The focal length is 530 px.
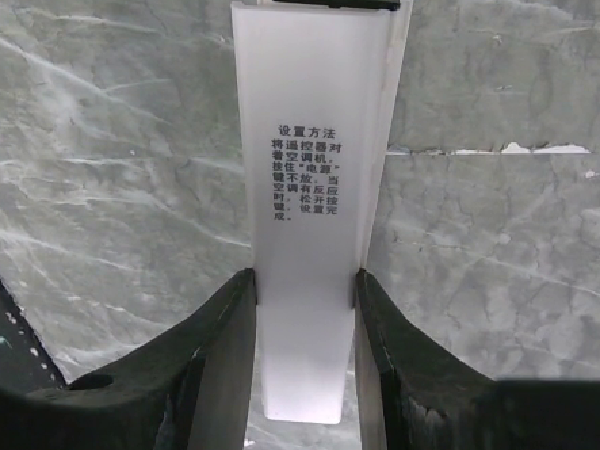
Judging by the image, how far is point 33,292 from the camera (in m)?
0.20

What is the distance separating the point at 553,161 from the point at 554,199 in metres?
0.01

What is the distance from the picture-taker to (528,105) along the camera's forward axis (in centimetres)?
13.3

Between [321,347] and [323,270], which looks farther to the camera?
[321,347]

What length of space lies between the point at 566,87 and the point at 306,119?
6.9cm

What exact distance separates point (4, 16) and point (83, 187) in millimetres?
52

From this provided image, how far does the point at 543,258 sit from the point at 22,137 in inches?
6.36

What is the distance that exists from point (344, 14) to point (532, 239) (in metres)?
0.10

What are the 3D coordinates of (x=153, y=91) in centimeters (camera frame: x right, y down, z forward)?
(-3.8, -3.5, 13.9)

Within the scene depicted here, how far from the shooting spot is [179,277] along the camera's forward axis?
0.19 metres

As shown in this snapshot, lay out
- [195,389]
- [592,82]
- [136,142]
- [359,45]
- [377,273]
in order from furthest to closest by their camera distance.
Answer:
[377,273] → [136,142] → [592,82] → [359,45] → [195,389]

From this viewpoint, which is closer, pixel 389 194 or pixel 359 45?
pixel 359 45

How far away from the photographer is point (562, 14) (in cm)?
11.7

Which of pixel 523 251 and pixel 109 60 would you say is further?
pixel 523 251

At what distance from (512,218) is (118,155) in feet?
0.39

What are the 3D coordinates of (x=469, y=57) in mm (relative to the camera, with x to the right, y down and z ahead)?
(41, -40, 126)

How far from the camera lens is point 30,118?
0.484 ft

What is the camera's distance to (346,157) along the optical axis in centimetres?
11.7

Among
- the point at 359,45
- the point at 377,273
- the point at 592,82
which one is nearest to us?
the point at 359,45

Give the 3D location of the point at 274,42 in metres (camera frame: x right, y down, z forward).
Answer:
(-0.005, -0.034, 0.100)

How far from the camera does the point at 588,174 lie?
0.478 feet

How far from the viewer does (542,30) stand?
12.0 centimetres

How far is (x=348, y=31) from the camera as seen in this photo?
9.7 centimetres
